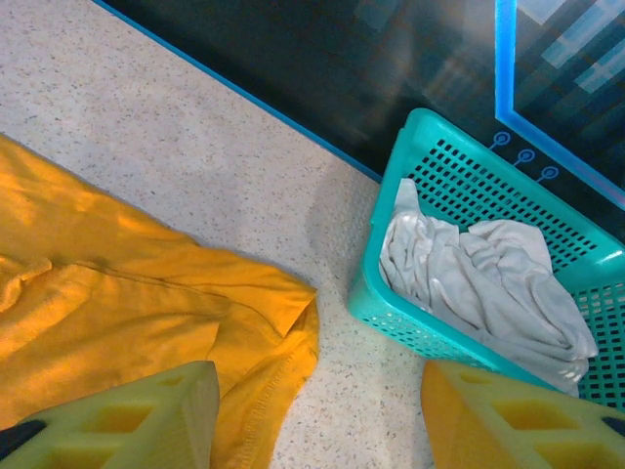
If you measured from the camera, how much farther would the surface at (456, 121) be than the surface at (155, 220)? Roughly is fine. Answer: 9 cm
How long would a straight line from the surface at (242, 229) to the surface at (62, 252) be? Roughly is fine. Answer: 15 cm
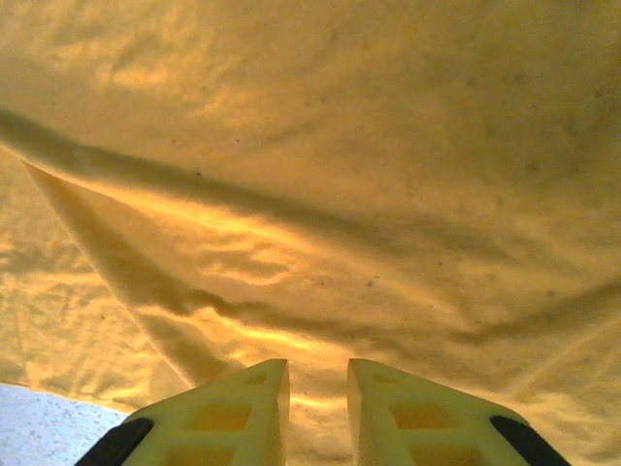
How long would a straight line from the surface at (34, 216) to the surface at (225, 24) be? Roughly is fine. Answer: 19 cm
